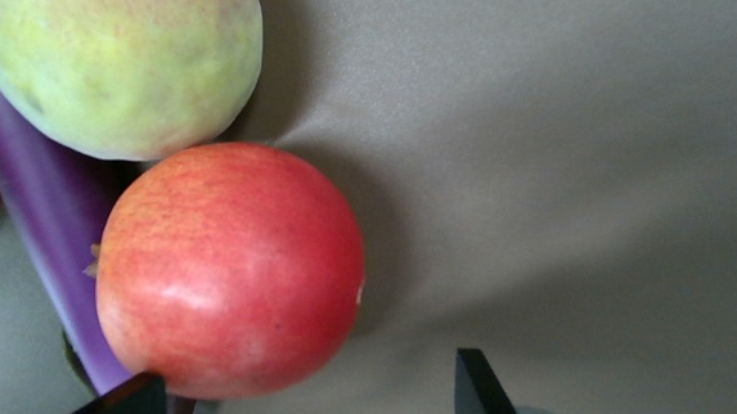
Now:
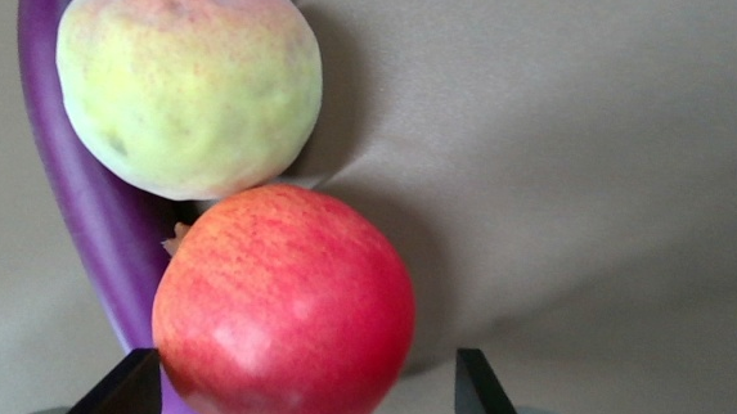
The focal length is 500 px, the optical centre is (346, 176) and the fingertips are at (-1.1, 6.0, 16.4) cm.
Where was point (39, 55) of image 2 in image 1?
out of view
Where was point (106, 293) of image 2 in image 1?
[38, 244]
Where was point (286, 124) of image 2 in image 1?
[216, 92]
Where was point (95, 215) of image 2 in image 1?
[26, 162]
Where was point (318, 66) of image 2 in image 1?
[258, 30]
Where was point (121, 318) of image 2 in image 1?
[56, 268]
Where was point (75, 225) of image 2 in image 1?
[4, 172]
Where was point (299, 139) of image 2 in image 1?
[232, 107]
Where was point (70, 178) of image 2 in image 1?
out of view
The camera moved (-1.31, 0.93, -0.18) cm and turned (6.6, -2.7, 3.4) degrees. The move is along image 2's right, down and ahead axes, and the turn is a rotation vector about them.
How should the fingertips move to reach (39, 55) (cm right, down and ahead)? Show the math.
Same point in image 1: out of view, so can't triangulate
Depth ≈ 18.3 cm
Right of the camera ≈ -11.4 cm
Down from the camera ≈ -4.5 cm
Offset = (right, down, depth) − fingertips = (-11.4, -4.5, 18.3) − (-1.1, 6.0, 16.4) = (-10.3, -10.5, 1.9) cm
Between the fingers? no
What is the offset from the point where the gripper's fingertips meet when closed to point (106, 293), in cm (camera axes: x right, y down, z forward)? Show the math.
Same point in image 1: (38, 244)
Lens distortion: small
Without the rotation = (38, 244) rotated by (-6.6, 2.7, -3.4) degrees = (69, 319)
Parallax in x = 69 − 106 = -37 px
Pixels from centre = 69 − 346 = -277 px
Depth = (focal length × move right − pixels from centre × move ahead) / parallax = (500 × (-1.31) − (-277) × (-0.18)) / (-37) = (-655 − 49.86) / (-37) = -704.86 / (-37) = 19.1 cm
Right of the camera = (x − centre x) × depth / focal length = (106 − 346) × 19.1 / 500 = -9.2 cm
Down from the camera = (y − centre y) × depth / focal length = (293 − 176) × 19.1 / 500 = 4.5 cm
Offset = (right, down, depth) − fingertips = (-9.2, 4.5, 19.1) − (-1.1, 6.0, 16.4) = (-8.1, -1.5, 2.7) cm
Between the fingers? no
